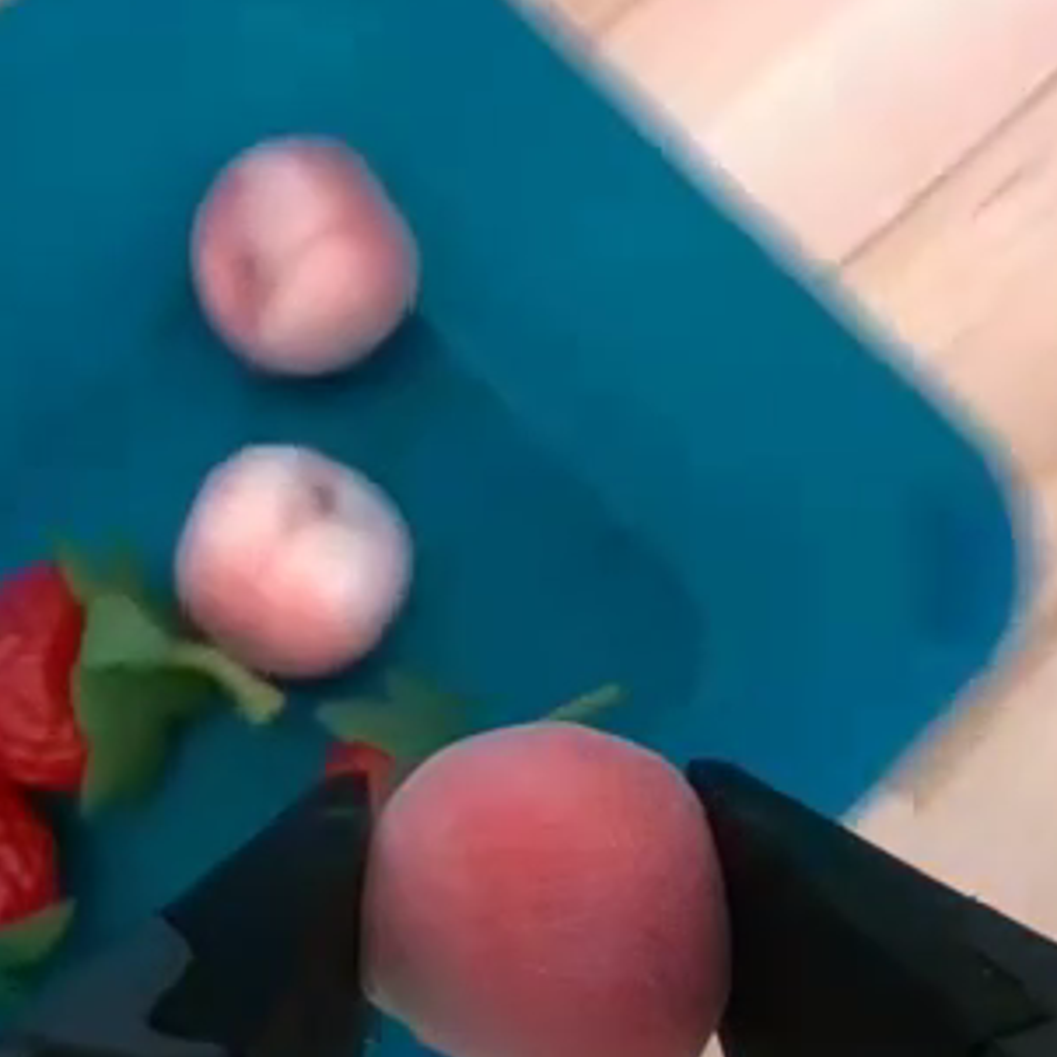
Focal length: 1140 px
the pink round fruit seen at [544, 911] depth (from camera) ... 3 inches
